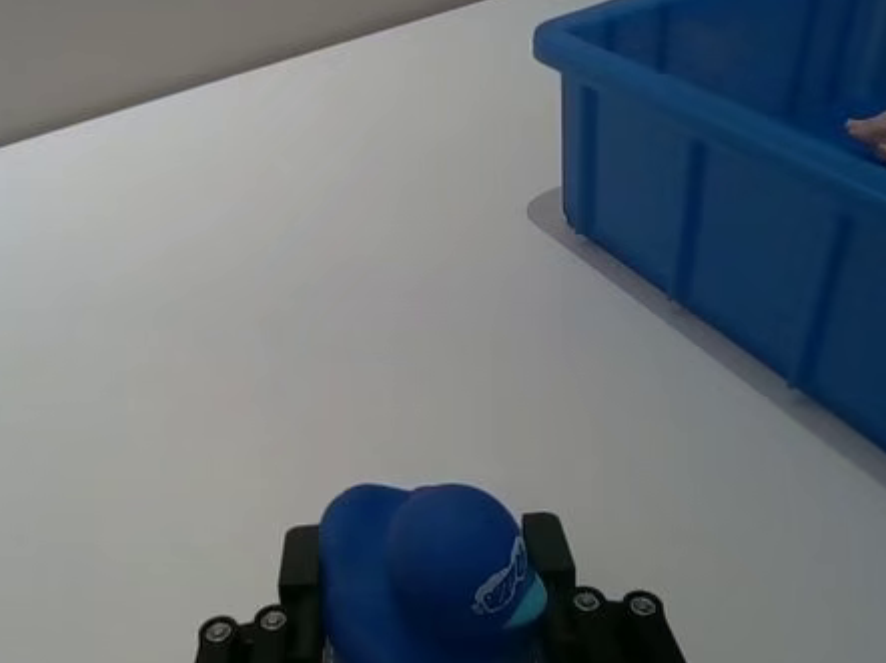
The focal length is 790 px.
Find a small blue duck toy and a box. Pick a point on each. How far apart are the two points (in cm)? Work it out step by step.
Small blue duck toy: pixel (433, 589), depth ≈ 14.6 cm
Box: pixel (714, 169), depth ≈ 21.4 cm
Offset in the image plane ≈ 12.0 cm
Depth offset = 21.4 − 14.6 = 6.8 cm
Distance = √(offset in the image plane² + depth offset²) = √(12.0² + 6.8²) = 13.8 cm
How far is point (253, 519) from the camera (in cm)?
21.3
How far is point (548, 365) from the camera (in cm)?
24.6
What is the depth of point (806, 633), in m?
0.172
